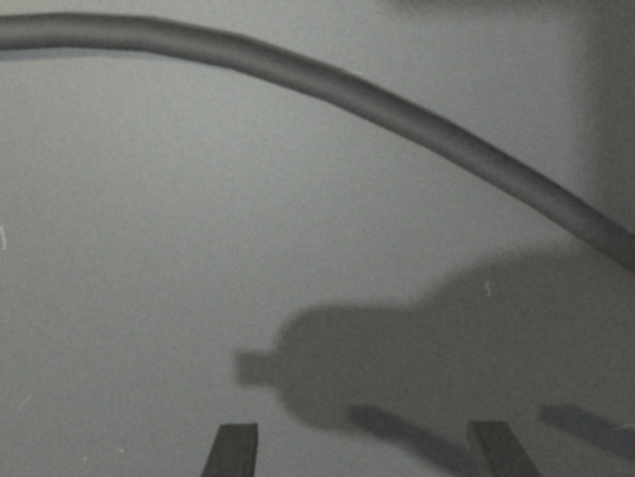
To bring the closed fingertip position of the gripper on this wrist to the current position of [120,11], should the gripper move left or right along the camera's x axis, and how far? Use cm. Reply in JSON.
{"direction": "left", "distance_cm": 5.1}

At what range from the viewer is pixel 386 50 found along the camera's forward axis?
0.10 meters

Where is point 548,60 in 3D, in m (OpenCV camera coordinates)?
(0.047, -0.036, 0.101)

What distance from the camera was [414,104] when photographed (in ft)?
0.35

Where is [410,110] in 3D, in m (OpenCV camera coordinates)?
(0.019, -0.026, 0.101)

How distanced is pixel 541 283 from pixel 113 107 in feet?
0.36

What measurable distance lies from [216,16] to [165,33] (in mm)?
11

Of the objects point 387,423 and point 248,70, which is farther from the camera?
point 387,423

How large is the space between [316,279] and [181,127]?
0.05 metres

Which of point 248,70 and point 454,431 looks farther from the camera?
point 454,431

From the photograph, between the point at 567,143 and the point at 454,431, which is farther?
the point at 454,431

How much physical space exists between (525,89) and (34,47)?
0.333 feet

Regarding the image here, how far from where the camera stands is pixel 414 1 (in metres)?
0.10

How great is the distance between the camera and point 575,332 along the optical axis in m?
0.13

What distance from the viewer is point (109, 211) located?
0.392 feet

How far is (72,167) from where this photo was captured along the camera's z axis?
0.379 ft

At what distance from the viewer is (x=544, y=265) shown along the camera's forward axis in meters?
0.12

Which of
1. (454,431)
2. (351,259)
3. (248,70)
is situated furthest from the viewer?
(454,431)

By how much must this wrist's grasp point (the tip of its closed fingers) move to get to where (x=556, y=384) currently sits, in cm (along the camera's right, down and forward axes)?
(5.4, -0.4, 2.1)

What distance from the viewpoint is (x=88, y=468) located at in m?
0.16

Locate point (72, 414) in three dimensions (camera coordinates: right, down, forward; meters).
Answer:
(-0.073, 0.053, 0.147)

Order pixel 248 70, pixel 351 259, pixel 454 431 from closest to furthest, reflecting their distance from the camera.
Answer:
1. pixel 248 70
2. pixel 351 259
3. pixel 454 431

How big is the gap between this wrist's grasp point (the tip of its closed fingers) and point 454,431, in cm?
4.3

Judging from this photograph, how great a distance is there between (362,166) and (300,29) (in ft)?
0.10

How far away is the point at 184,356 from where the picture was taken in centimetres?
13.6

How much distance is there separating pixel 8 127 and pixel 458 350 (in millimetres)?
122
